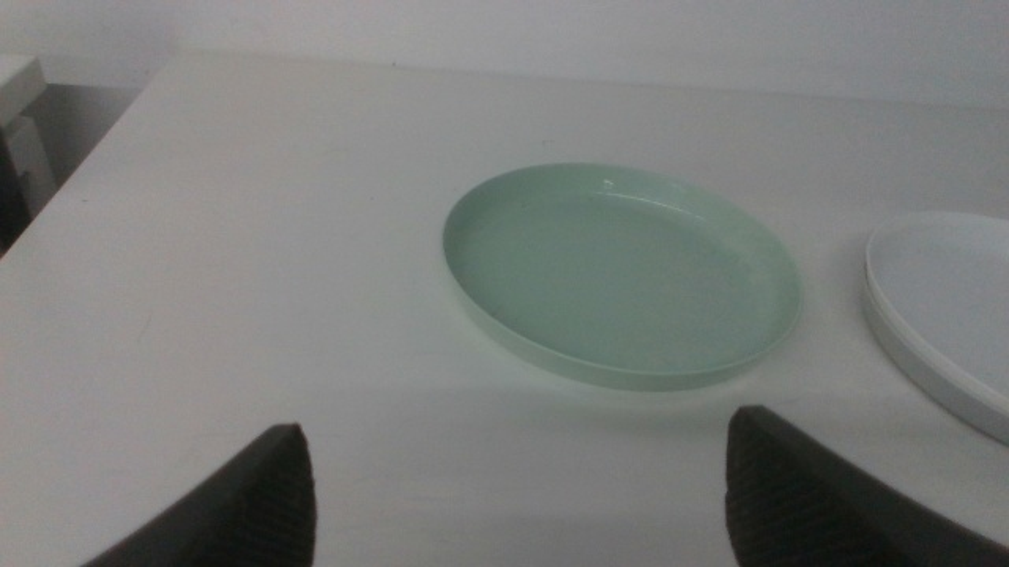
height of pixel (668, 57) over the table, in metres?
0.027
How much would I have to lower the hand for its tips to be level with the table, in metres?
0.128
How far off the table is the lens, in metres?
0.222
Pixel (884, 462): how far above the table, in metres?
0.000
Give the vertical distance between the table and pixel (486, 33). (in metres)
0.036
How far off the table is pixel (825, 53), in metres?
0.040
